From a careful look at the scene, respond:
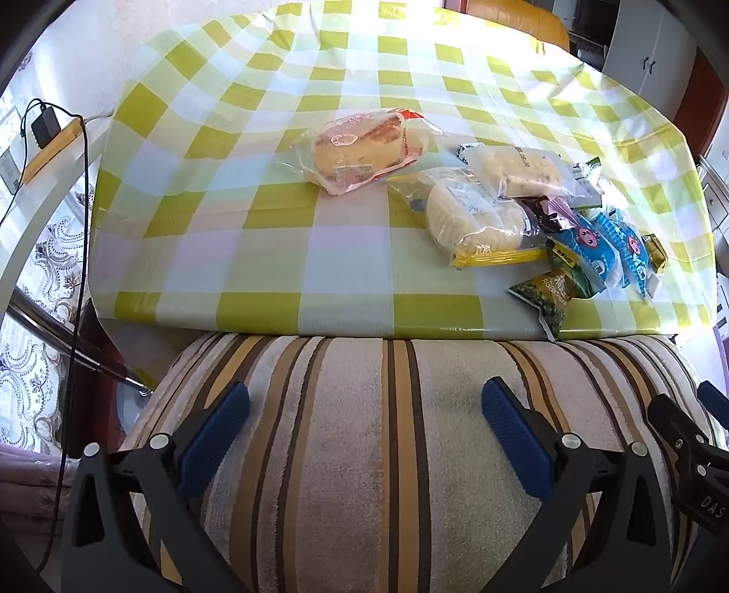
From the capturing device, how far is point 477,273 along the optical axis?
18.3 centimetres

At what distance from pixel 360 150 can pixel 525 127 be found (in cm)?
31.9

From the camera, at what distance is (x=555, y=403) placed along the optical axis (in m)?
0.099

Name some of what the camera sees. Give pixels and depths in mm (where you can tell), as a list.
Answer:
- striped brown-and-cream cushion (364,434): 95 mm
- red-printed clear wrapper (361,148)
- yellow-edged bag (473,218): 152 mm
- pale loaf-shaped bar (523,172): 148 mm

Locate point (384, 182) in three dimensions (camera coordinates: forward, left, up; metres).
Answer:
(0.225, -0.016, 0.104)

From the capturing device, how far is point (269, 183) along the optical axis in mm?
226

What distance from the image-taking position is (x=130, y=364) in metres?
0.230

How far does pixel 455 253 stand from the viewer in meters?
0.154

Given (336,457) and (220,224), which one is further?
(220,224)

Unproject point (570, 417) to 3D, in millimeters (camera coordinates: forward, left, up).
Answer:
(92, -90, -50)

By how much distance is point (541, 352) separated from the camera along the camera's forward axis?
13.1 centimetres

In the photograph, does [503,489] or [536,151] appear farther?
[536,151]

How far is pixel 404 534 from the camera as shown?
6.4 centimetres

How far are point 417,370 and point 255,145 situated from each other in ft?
0.945

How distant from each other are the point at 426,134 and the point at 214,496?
11.11 inches

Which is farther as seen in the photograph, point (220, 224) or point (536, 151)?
point (220, 224)

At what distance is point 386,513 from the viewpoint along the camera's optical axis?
71mm

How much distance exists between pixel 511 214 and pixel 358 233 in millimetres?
107
